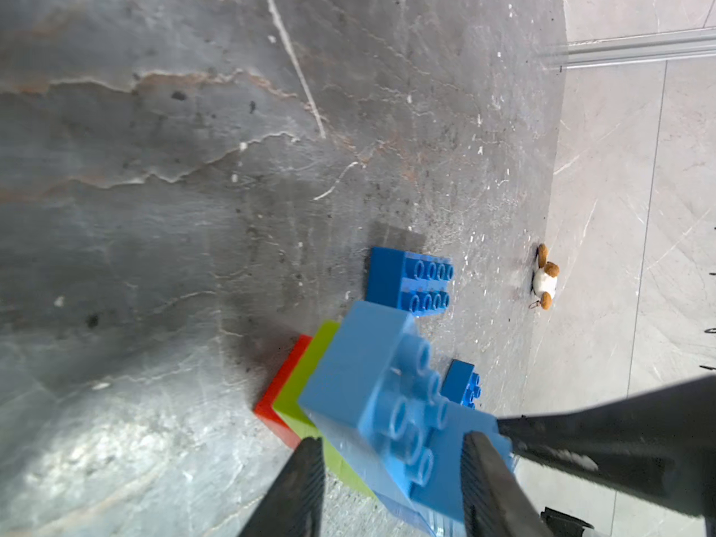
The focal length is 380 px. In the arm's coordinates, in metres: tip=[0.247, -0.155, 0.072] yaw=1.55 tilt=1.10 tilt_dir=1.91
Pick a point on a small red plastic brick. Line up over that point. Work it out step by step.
Small red plastic brick: pixel (264, 410)
Spot straight below the gripper: (230, 397)
Error right in the image: about 0.011 m
Error up in the image: about -0.010 m
Image right, in the arm's axes = (cos(yaw), sin(yaw)) = (cos(1.55), sin(1.55)) = (0.021, 1.000)
Image up, in the arm's axes = (-sin(yaw), cos(yaw)) = (-1.000, 0.021)
Move = error right * image right + error up * image up = 0.011 * (0.021, 1.000) + (-0.010) * (-1.000, 0.021) = (0.010, 0.011) m
New position = tip + move = (0.247, -0.155) + (0.010, 0.011) = (0.257, -0.144) m
Distance to move = sqrt(0.010^2 + 0.011^2) = 0.015 m
Lined up before the move (within 0.02 m)? 0.015 < 0.02, so yes
